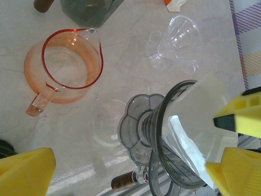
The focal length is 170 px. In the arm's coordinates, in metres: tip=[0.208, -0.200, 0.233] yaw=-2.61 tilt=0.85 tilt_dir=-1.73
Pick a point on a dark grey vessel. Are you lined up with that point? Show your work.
Dark grey vessel: pixel (93, 1)
Where the gripper would land if lowered vertically: (56, 134)
Offset right in the image ≈ 0.023 m
Offset up in the image ≈ 0.189 m
Image right, in the arm's axes = (cos(yaw), sin(yaw)) = (cos(-2.61), sin(-2.61)) = (-0.862, -0.507)
Image up, in the arm's axes = (-sin(yaw), cos(yaw)) = (0.507, -0.862)
Move = offset right × image right + offset up × image up = 0.023 × (-0.862, -0.507) + 0.189 × (0.507, -0.862) = (0.076, -0.175) m
Goal = tip + move = (0.208, -0.200) + (0.076, -0.175) = (0.284, -0.375) m
Distance to move = √(0.076² + (-0.175)²) = 0.191 m
Lined up (within 0.02 m)? 0.191 ≥ 0.02, so no
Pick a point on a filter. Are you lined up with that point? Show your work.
Filter: pixel (187, 146)
Where the gripper would land if lowered vertically: (56, 134)
Offset right in the image ≈ 0.062 m
Offset up in the image ≈ -0.002 m
Image right, in the arm's axes = (cos(yaw), sin(yaw)) = (cos(-2.61), sin(-2.61)) = (-0.862, -0.507)
Image up, in the arm's axes = (-sin(yaw), cos(yaw)) = (0.507, -0.862)
Move = offset right × image right + offset up × image up = 0.062 × (-0.862, -0.507) + (-0.002) × (0.507, -0.862) = (-0.054, -0.030) m
Goal = tip + move = (0.208, -0.200) + (-0.054, -0.030) = (0.154, -0.230) m
Distance to move = √((-0.054)² + (-0.030)²) = 0.062 m
Lined up (within 0.02 m)? 0.062 ≥ 0.02, so no
